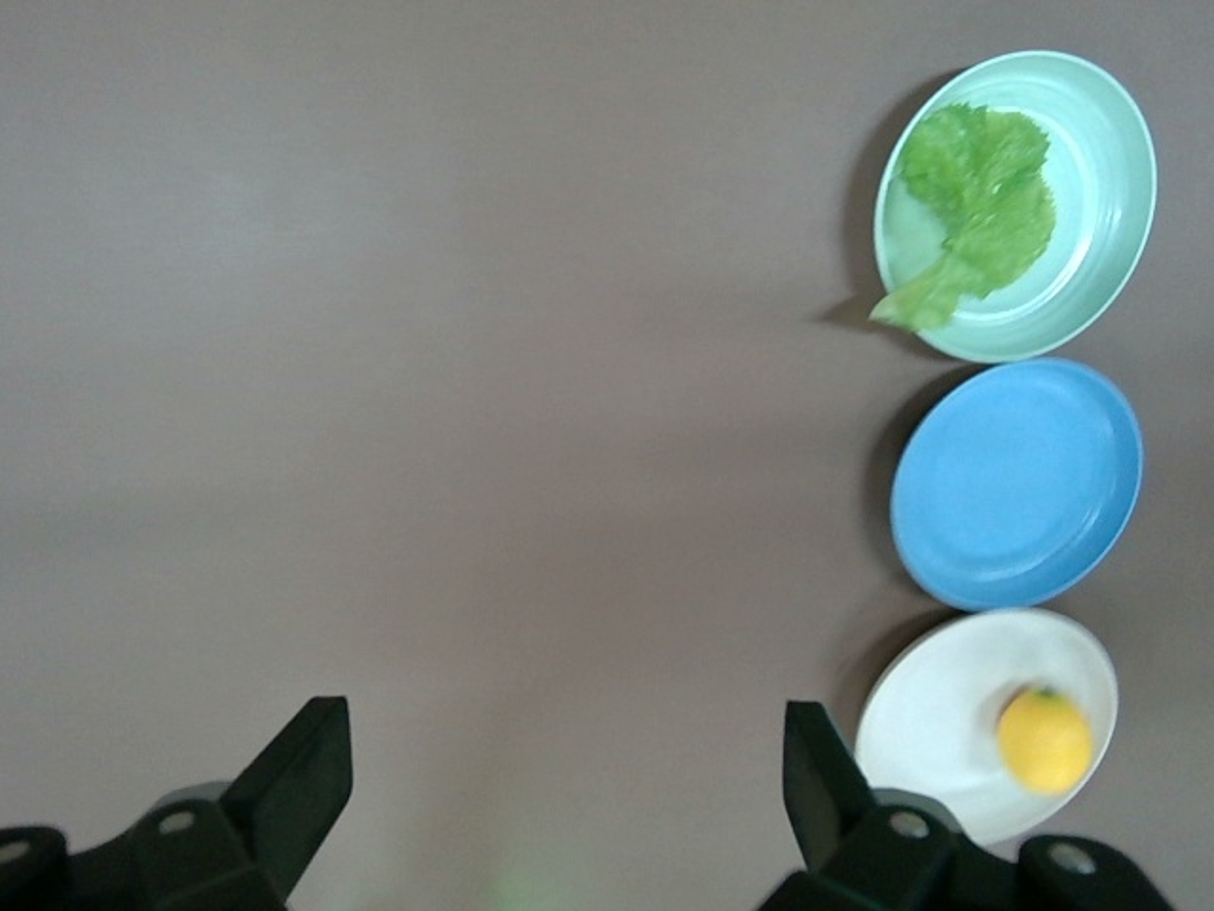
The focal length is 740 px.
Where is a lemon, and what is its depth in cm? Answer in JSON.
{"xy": [1046, 739], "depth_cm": 58.3}
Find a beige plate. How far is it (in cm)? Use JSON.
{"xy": [939, 712], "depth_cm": 62.0}
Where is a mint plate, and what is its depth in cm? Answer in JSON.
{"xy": [1108, 171], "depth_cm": 49.8}
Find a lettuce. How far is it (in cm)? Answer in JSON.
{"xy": [979, 198], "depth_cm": 49.1}
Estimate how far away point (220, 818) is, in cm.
10.6
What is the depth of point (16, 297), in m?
0.466
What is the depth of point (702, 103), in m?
0.474
